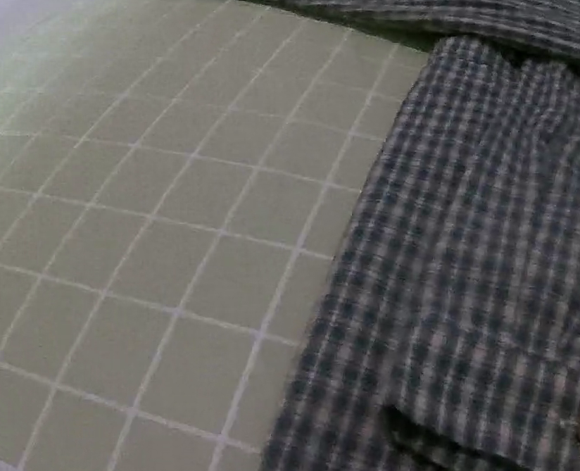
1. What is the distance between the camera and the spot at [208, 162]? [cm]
27.2
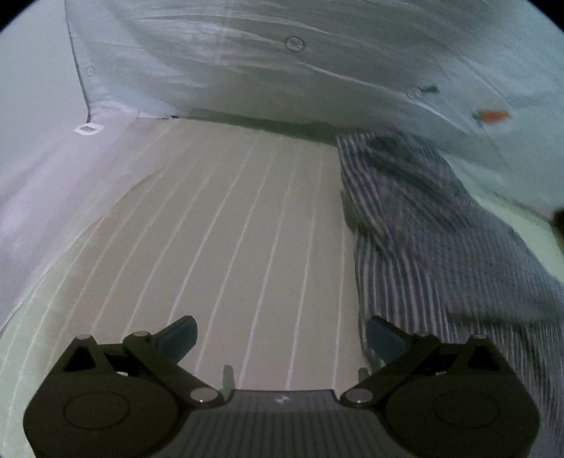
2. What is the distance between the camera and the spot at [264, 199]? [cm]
33.9
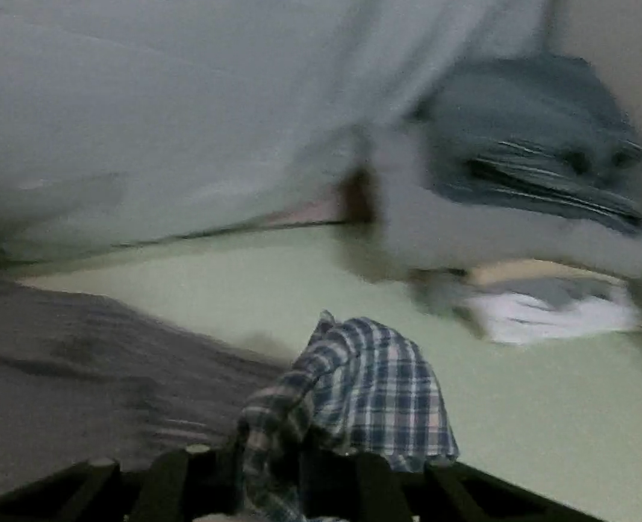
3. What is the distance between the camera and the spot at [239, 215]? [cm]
55.1
